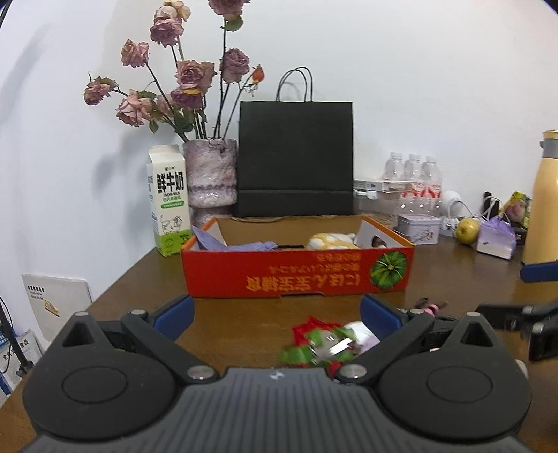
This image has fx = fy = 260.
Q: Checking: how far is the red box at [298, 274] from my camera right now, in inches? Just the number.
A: 13.2
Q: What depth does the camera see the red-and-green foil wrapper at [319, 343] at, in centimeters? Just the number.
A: 19.8
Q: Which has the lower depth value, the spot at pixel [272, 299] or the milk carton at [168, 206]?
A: spot at pixel [272, 299]
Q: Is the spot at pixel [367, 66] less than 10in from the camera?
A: Nope
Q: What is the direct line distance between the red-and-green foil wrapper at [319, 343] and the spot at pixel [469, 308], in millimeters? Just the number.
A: 248
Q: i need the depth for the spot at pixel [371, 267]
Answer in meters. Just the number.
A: 0.337
